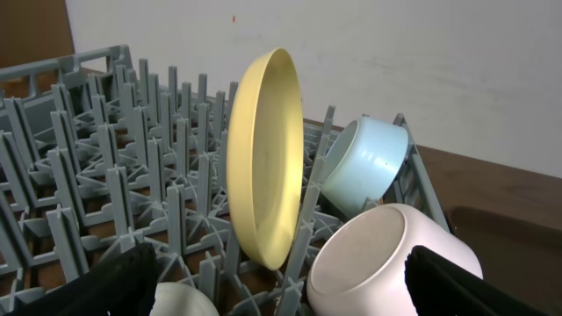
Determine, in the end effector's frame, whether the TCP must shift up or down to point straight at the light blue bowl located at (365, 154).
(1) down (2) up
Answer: 1
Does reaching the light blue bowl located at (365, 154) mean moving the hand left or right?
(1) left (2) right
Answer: 2
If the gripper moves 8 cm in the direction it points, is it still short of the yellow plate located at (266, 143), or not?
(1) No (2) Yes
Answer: 2
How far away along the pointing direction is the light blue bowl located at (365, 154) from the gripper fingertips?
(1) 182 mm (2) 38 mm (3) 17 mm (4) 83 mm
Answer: 1
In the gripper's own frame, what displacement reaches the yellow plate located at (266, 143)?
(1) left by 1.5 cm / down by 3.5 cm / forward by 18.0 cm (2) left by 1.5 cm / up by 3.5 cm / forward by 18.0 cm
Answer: 1
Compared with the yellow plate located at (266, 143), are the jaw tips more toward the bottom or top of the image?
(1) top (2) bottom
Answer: 2
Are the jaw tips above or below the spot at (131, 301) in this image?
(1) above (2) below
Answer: 1
